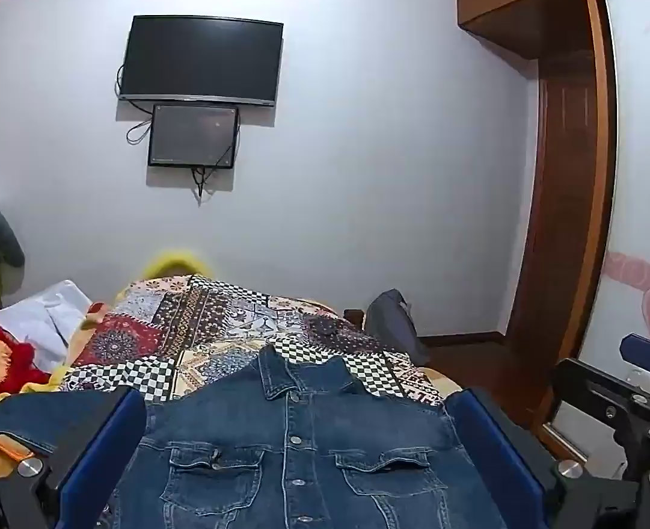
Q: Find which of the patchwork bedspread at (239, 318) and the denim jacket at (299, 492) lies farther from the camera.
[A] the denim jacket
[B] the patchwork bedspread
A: B
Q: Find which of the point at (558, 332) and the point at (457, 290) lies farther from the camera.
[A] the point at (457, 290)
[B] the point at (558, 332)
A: A
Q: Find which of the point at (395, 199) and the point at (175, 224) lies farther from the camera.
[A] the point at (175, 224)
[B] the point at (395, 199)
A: B
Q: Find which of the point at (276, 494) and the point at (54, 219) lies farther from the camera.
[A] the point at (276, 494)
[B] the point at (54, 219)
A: B
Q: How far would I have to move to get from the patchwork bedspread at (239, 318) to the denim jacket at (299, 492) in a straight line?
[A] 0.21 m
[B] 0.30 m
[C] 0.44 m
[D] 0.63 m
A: D
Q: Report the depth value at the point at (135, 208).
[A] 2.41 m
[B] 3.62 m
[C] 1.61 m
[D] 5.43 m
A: C
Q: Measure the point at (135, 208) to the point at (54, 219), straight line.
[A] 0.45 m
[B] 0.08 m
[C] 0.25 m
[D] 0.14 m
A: A
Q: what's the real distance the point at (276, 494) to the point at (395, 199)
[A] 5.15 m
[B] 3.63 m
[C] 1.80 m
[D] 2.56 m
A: C
